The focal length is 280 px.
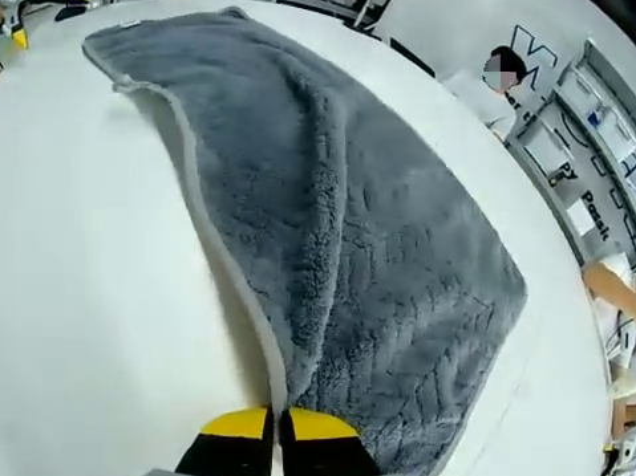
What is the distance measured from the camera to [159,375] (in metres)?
0.102

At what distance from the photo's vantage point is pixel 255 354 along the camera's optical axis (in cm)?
12.7

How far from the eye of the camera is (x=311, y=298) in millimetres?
142

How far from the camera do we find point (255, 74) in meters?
0.267

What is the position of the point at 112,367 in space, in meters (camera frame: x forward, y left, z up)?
(0.093, 0.094, -0.059)

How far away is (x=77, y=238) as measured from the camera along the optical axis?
117 millimetres

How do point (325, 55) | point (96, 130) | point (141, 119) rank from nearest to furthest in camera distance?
point (96, 130) → point (141, 119) → point (325, 55)

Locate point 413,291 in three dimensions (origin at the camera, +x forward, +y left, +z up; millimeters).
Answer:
(178, -65, -34)

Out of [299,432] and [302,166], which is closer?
[299,432]

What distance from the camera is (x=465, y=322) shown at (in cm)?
19.1

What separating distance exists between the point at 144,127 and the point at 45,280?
0.468 feet

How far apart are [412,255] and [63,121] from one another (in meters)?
0.318

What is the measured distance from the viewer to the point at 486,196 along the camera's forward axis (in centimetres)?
37.4

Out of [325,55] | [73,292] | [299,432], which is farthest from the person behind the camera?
[325,55]

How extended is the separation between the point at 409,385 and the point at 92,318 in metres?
0.177

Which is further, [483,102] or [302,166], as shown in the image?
[483,102]

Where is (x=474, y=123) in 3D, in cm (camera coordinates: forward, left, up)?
(68.2, -46.7, 34.5)

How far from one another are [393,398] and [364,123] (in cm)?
26.7

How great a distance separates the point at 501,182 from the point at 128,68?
629 millimetres

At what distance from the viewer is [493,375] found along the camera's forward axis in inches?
7.41

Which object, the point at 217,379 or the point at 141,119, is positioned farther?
the point at 141,119

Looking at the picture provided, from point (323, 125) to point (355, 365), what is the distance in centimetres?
18.4

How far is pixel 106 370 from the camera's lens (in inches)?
3.58
